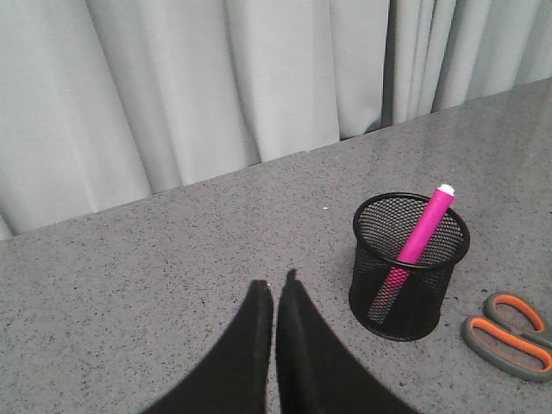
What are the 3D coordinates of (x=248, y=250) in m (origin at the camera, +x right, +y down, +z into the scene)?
(-0.030, 0.065, 0.458)

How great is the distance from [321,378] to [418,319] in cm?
31.9

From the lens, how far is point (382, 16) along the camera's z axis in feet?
1.911

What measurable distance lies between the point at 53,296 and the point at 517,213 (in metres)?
0.506

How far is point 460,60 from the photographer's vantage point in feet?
2.221

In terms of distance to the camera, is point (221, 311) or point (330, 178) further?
point (330, 178)

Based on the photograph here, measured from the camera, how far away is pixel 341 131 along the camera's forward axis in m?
0.678

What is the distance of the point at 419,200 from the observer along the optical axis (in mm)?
367

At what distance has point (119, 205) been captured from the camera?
1.709ft

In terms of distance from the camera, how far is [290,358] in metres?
0.081

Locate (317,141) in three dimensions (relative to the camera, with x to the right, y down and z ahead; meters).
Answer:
(0.060, -0.070, 0.619)

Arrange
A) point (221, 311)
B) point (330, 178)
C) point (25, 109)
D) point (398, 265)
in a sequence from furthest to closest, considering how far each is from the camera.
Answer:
point (330, 178) → point (25, 109) → point (221, 311) → point (398, 265)

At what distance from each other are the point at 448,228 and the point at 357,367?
0.312 metres

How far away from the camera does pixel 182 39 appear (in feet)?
1.469

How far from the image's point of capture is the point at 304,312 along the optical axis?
9.2cm

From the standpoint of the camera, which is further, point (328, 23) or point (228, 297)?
point (328, 23)

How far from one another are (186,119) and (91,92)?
0.355ft

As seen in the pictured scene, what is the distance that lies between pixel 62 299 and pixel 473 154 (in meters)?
0.535

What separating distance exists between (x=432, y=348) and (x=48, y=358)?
32.3 cm

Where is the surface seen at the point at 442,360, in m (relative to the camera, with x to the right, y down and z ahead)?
(0.136, 0.140, 0.352)

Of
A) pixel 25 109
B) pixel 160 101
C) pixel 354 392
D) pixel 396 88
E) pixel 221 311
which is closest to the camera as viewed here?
pixel 354 392

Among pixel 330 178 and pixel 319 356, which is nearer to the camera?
pixel 319 356

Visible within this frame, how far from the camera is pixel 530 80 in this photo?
2.584 feet
